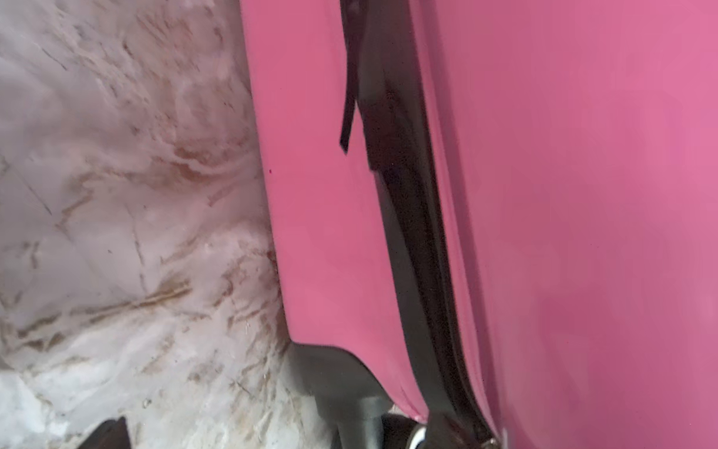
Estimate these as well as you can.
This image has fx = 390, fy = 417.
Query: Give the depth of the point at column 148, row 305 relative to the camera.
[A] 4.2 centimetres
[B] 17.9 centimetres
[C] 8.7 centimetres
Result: [B]
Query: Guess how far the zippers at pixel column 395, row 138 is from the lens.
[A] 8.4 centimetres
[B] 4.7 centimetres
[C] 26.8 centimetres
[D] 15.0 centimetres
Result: [D]
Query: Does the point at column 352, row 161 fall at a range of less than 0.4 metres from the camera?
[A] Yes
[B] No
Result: [A]
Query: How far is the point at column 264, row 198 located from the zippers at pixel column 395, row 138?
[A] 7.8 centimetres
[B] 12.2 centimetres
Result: [B]
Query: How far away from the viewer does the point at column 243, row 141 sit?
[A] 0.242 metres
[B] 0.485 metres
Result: [A]
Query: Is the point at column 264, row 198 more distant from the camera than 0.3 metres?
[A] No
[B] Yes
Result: [A]
